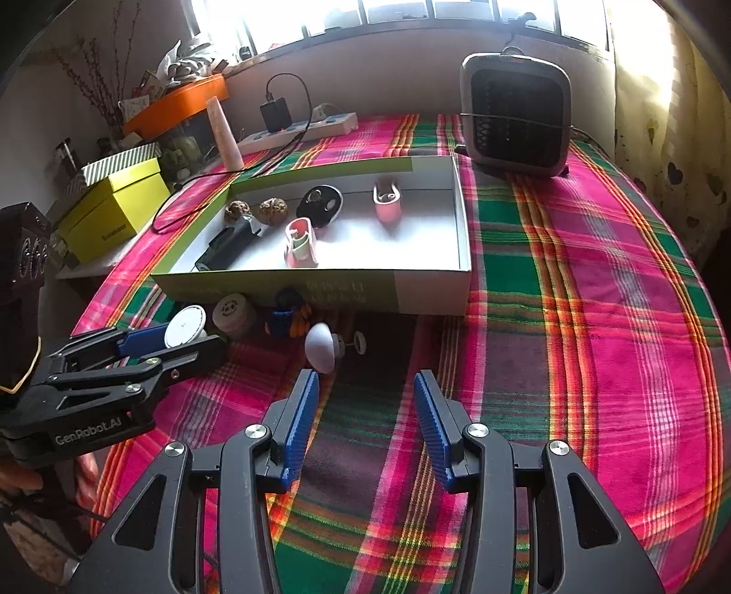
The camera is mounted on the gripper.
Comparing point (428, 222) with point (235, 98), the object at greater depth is point (235, 98).
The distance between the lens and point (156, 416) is 14 centimetres.
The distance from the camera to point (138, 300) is 24 centimetres.
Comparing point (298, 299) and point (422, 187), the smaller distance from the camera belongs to point (298, 299).
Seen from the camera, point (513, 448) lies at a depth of 7 centimetres.
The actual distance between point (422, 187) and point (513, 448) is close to 23 centimetres.
